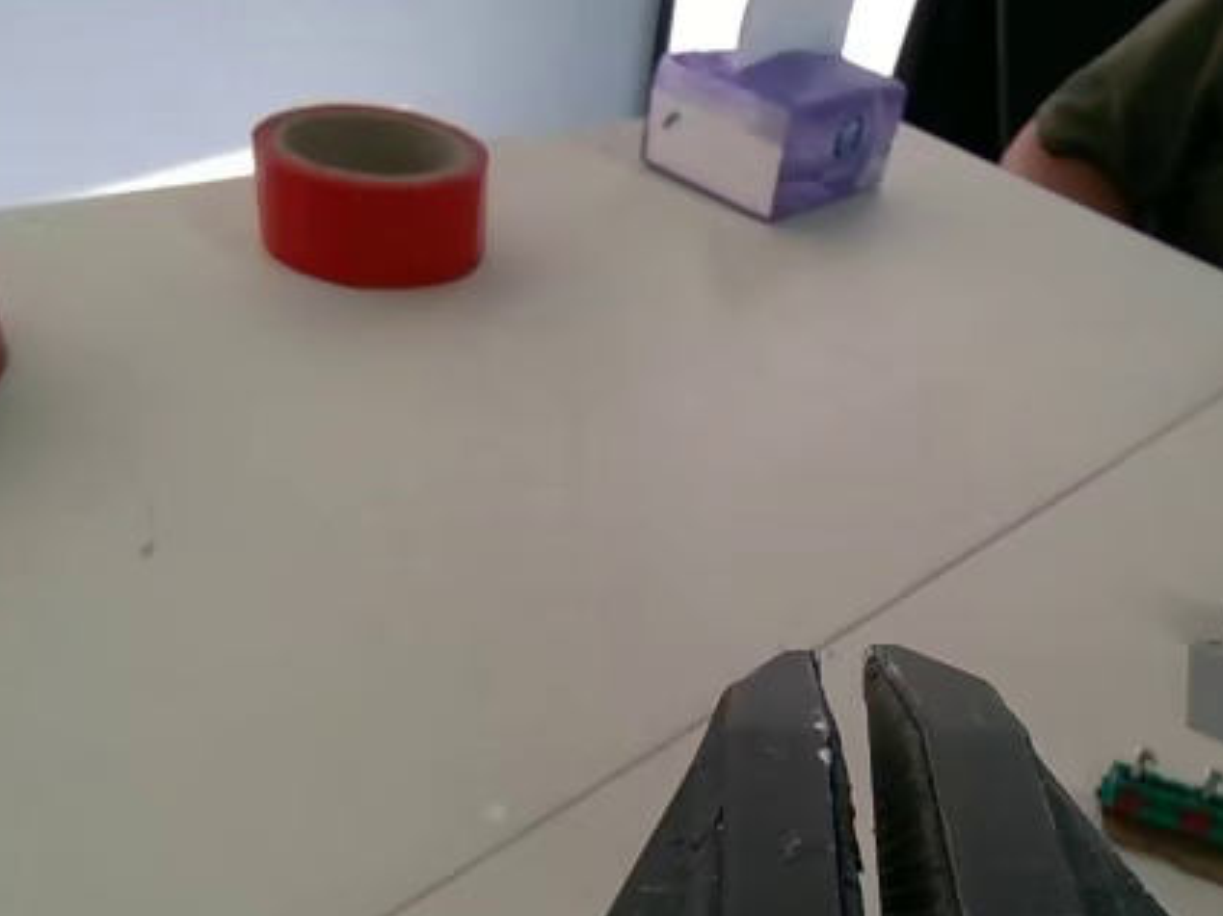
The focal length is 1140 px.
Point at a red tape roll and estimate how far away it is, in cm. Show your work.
Location: (368, 189)
Edges: (255, 196), (487, 196)
Size in the image = 487 - 255 = 232 px
True size ≈ 9.3 cm
Depth = focal length · true size / size in the image = 1140 · 9.3 / 232 = 45.7 cm
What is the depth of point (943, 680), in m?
0.086
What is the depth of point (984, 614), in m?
0.371
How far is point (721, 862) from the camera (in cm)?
6.7
